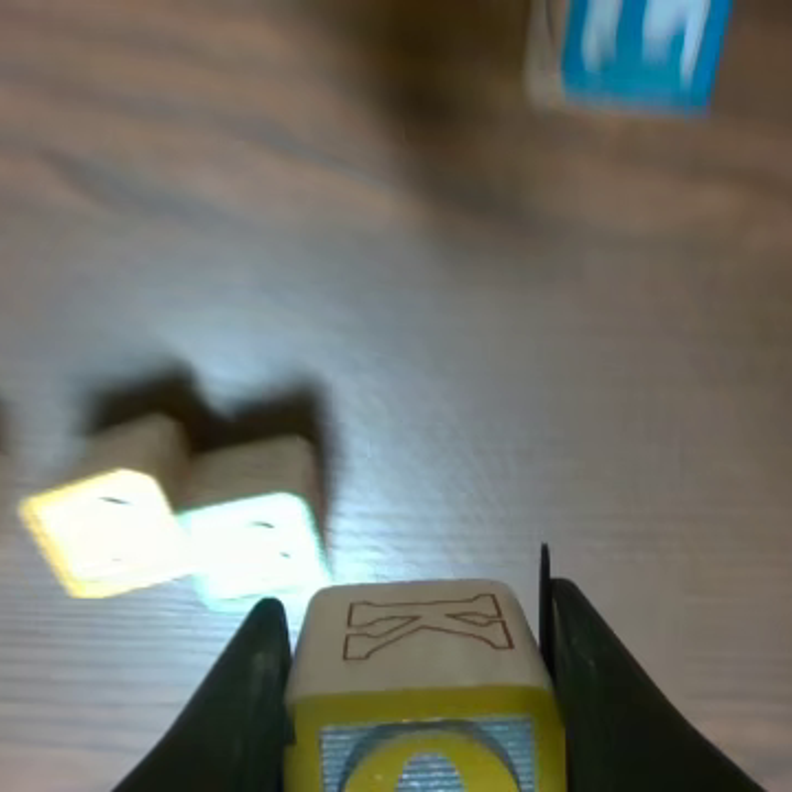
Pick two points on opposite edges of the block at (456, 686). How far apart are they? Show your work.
True span ≈ 2.7 cm
Opposite edges: (287, 686), (551, 686)
Span in pixels = 551 - 287 = 264 px
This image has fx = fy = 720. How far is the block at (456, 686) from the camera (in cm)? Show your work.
Distance from the camera = focal length · true span / span in pixels = 720 · 2.7 / 264 = 7.4 cm
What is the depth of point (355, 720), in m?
0.071
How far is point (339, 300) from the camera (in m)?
0.185
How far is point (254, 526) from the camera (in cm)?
17.4
